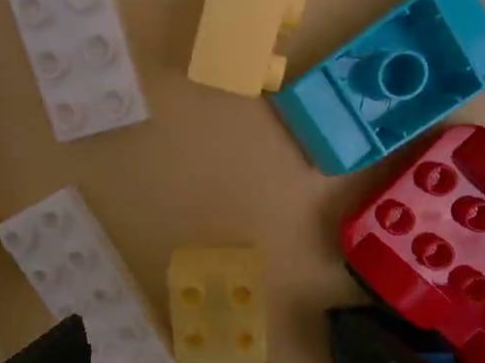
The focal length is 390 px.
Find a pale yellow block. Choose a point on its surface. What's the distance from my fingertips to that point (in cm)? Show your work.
Where the fingertips would meet: at (214, 334), depth ≈ 9.5 cm
Pale yellow block: at (253, 4), depth ≈ 9.5 cm
Ahead = object depth − fingertip depth = 9.5 − 9.5 = 0.0 cm
Right of the fingertips ≈ 1.0 cm
Down from the fingertips ≈ -8.1 cm
Total distance = √(ahead² + right² + down²) = √(0.0² + 1.0² + (-8.1)²) = 8.2 cm
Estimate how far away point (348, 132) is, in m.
0.11
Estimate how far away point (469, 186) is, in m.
0.11
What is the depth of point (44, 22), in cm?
12.3
